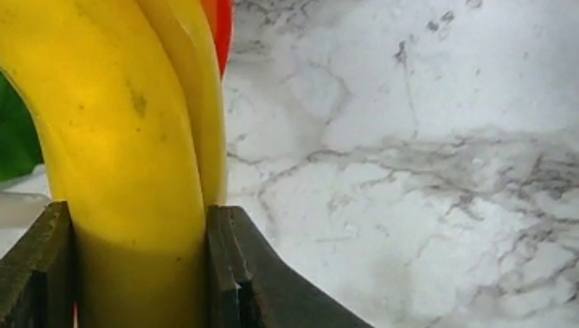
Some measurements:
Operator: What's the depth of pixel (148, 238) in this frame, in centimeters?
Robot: 12.0 cm.
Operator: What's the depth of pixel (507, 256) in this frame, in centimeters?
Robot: 33.3 cm.
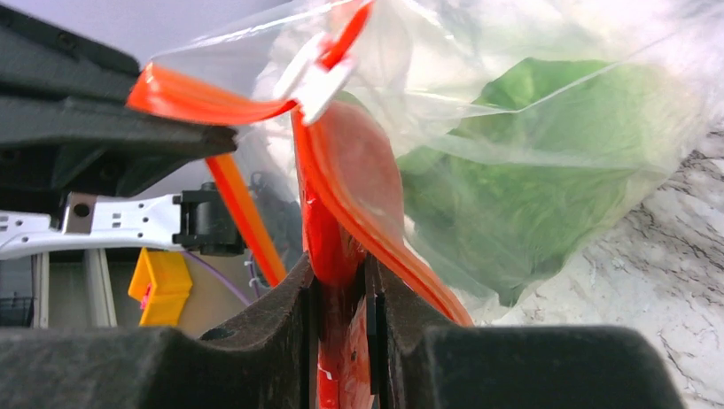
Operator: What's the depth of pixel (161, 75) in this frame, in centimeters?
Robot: 10.5 cm.
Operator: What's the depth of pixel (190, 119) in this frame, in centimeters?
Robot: 10.6 cm.
